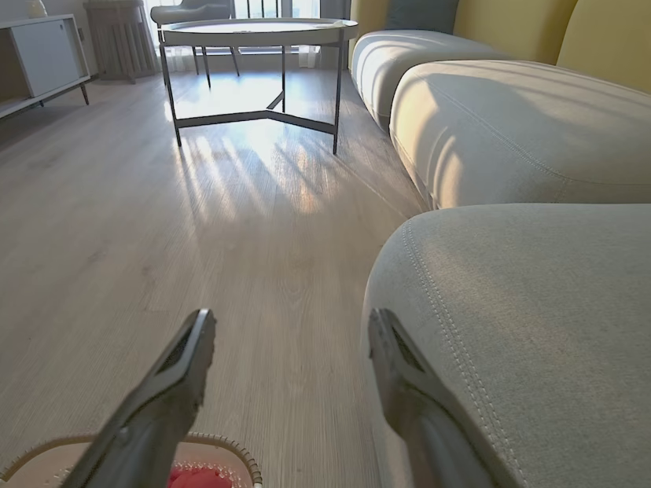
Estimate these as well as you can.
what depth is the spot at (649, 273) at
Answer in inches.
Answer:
Roughly 12.6 in
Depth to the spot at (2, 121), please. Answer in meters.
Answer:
Roughly 2.105 m
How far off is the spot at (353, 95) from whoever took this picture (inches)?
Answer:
Roughly 97.5 in
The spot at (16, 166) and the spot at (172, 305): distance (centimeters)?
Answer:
Roughly 128.0 cm
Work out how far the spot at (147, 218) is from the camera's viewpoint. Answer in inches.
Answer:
Roughly 45.0 in
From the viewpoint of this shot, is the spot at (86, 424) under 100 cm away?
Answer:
Yep
